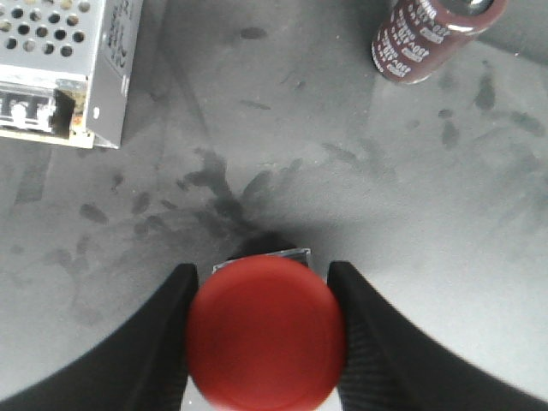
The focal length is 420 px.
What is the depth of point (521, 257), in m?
0.190
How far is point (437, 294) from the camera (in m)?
0.186
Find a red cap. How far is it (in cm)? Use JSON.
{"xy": [267, 344], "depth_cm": 9.6}
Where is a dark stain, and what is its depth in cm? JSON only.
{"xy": [90, 211], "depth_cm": 18.5}
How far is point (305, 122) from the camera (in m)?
0.192
